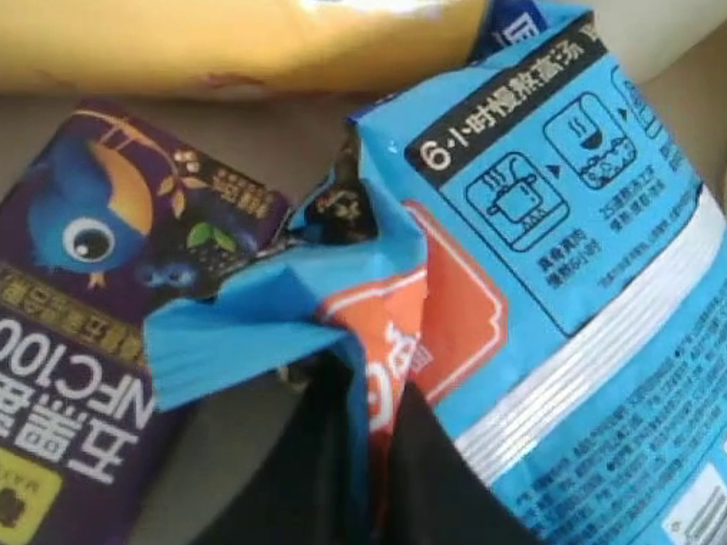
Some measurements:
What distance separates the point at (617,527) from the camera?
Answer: 10.4 centimeters
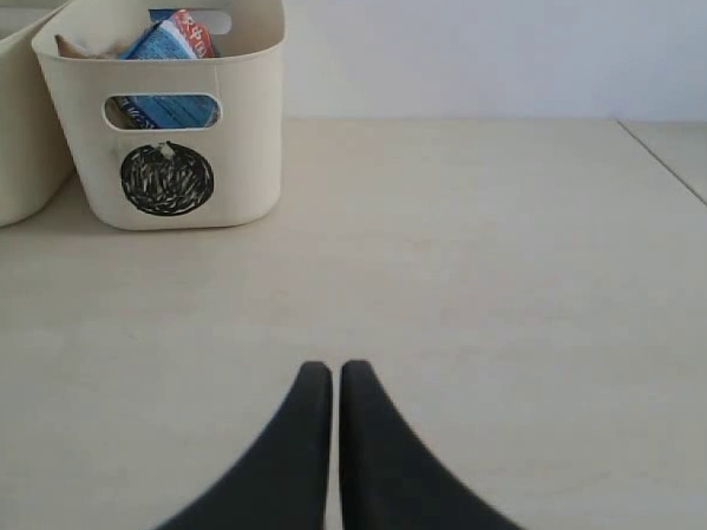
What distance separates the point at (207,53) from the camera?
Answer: 47.8 centimeters
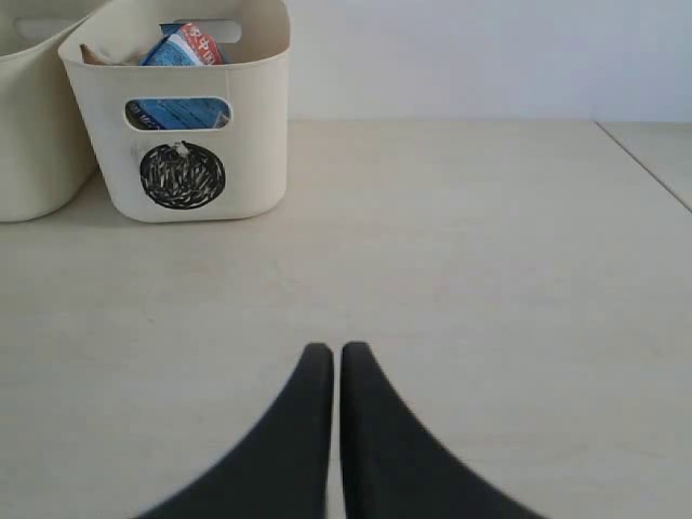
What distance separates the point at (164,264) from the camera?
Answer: 42.6 centimeters
